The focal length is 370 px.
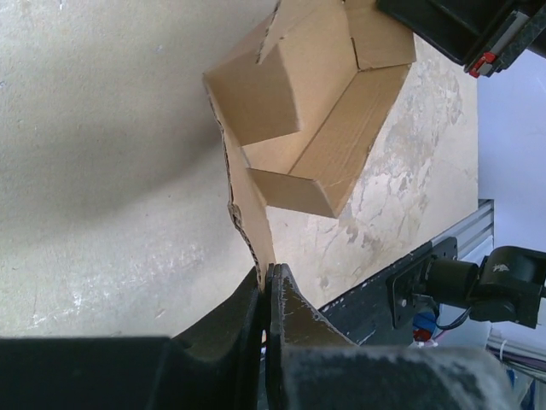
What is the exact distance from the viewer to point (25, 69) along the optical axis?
0.643 ft

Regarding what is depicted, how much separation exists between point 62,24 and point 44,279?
0.462 ft

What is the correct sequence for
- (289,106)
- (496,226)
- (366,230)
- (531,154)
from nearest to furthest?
(289,106)
(366,230)
(531,154)
(496,226)

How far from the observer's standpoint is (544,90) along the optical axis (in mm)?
592

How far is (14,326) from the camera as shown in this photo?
200 mm

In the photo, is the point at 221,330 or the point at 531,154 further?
the point at 531,154

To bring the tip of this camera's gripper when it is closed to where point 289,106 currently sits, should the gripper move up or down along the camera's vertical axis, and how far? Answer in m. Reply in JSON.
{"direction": "up", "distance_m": 0.073}

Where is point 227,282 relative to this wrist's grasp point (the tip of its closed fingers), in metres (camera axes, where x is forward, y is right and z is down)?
(0.143, -0.035, 0.035)

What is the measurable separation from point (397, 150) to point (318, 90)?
0.225 meters

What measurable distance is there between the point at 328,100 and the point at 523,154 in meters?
0.547

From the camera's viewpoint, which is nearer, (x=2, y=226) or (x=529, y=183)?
(x=2, y=226)

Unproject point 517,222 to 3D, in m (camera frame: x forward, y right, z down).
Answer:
(0.675, 0.470, 0.033)

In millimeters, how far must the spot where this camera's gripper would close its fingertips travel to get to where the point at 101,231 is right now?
130

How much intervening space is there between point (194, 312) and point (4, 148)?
156 mm

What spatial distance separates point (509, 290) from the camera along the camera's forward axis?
0.392 meters

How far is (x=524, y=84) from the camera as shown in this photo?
0.612 meters

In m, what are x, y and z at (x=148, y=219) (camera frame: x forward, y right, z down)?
(0.245, -0.082, 0.010)

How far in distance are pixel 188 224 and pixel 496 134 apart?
640 mm

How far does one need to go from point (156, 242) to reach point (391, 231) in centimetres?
30.8

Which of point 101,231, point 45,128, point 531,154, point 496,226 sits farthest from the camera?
point 496,226

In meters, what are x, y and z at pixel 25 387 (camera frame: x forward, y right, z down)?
(0.033, -0.022, 0.016)

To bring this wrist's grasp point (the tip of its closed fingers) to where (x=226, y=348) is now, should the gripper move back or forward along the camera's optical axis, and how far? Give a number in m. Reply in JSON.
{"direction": "back", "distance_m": 0.079}

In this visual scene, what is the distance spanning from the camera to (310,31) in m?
0.255

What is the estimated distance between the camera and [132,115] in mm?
234

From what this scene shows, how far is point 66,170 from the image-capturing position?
212mm

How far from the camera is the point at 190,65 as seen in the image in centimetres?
25.8

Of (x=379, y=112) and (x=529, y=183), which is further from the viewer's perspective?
(x=529, y=183)
